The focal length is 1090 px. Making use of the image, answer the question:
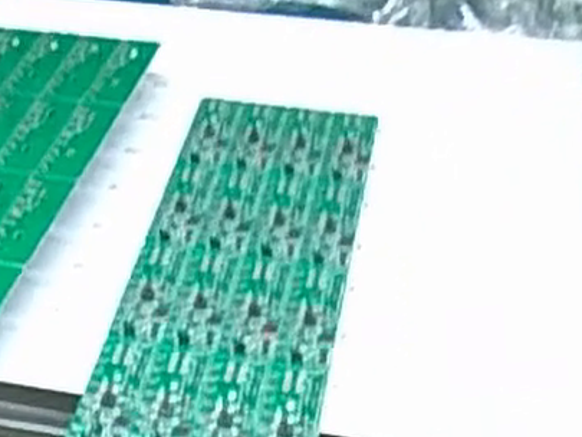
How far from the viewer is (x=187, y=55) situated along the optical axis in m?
0.511

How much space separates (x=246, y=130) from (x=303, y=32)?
78 mm

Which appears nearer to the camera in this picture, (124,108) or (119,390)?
(119,390)

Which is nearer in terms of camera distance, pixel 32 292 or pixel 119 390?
pixel 119 390

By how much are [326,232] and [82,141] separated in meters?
0.107

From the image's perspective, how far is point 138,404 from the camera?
1.197ft

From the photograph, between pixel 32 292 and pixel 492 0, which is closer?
pixel 32 292

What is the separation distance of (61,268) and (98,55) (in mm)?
113

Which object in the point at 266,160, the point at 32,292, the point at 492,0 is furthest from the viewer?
the point at 492,0

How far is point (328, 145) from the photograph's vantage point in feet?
1.513

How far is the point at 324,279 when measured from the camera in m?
0.404

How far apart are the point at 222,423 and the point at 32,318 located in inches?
3.44

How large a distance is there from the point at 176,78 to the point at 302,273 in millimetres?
138

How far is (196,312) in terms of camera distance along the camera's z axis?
1.293 feet

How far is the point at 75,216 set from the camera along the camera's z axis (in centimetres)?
43.4

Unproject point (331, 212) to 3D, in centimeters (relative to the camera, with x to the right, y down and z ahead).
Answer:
(1.6, -0.3, 43.0)

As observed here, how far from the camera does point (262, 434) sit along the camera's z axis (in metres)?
0.357

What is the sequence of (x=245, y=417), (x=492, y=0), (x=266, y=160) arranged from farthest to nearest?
(x=492, y=0) > (x=266, y=160) > (x=245, y=417)

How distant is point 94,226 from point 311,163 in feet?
0.307

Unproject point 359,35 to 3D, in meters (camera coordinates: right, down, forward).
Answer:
(0.033, -0.088, 0.520)

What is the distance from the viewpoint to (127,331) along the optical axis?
38.7 centimetres

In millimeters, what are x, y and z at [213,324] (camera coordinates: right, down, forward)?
(-28, 38, 390)

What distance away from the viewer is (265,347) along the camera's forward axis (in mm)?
383
